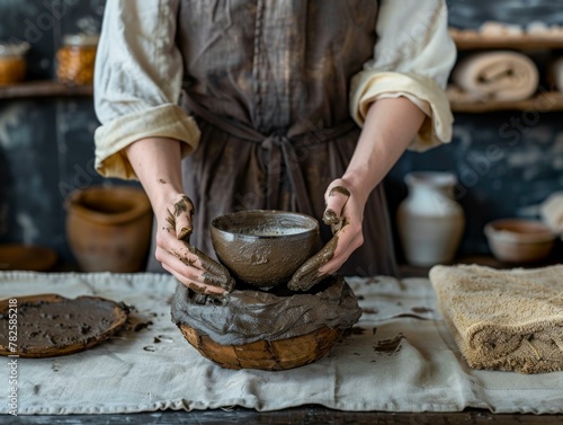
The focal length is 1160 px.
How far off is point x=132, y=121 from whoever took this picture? ~160.1 cm.
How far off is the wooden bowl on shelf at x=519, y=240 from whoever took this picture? ~278.5 cm.
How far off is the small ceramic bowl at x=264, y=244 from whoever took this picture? ~143.2 cm.
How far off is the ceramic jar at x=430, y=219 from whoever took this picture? ~278.1 cm.
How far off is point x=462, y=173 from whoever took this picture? ~292.6 cm.
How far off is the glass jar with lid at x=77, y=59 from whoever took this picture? ~270.4 cm.
